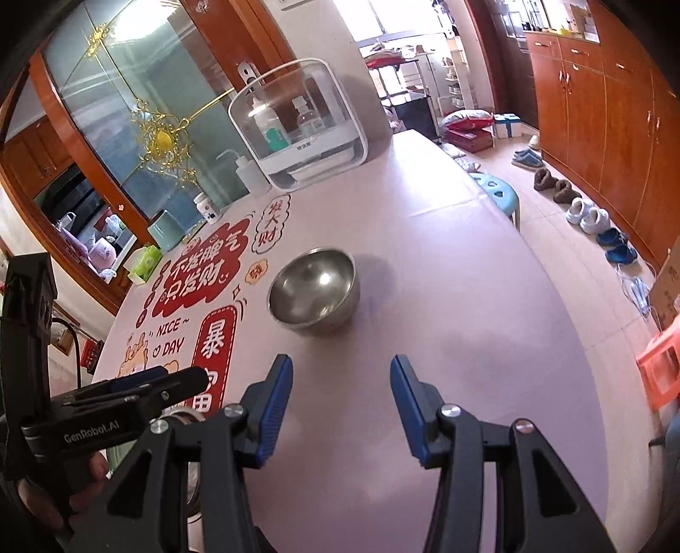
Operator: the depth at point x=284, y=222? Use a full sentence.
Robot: Point x=284, y=222 appears at a camera distance of 523 mm.
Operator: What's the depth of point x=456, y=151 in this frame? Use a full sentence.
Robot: The distance between the lens and point x=456, y=151 is 1639 mm.
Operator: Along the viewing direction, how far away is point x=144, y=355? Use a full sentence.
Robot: Point x=144, y=355 lies at roughly 454 mm from the camera.
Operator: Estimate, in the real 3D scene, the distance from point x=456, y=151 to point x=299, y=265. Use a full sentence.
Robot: From point x=456, y=151 to point x=299, y=265 it is 1929 mm.
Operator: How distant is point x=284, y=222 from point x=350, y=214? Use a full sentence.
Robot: The estimated distance from point x=284, y=222 to point x=350, y=214 is 157 mm.
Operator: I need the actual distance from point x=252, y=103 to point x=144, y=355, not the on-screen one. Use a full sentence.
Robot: The distance of point x=252, y=103 from point x=144, y=355 is about 626 mm.
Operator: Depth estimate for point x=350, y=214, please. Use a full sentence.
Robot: The range from the camera to point x=350, y=214 is 445 mm.
